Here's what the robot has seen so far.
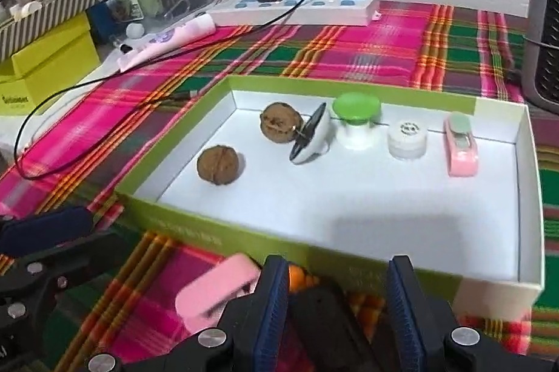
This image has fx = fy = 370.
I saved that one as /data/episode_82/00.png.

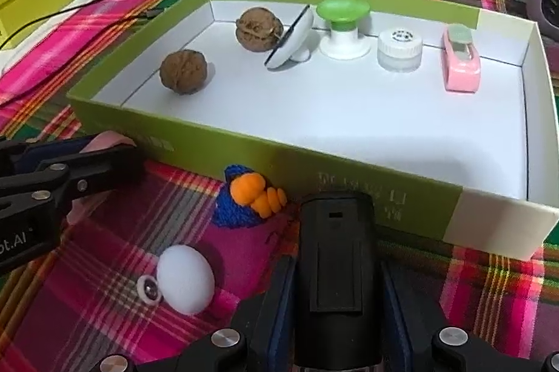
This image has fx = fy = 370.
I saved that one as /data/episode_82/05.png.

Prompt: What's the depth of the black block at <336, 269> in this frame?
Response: 0.107 m.

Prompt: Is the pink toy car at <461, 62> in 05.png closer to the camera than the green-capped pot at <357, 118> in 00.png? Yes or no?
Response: Yes.

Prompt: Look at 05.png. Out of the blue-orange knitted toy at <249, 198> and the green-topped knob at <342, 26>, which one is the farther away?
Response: The green-topped knob.

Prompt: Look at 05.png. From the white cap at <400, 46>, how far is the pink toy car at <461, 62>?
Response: 0.036 m.

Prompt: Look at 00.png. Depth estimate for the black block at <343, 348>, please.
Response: 0.143 m.

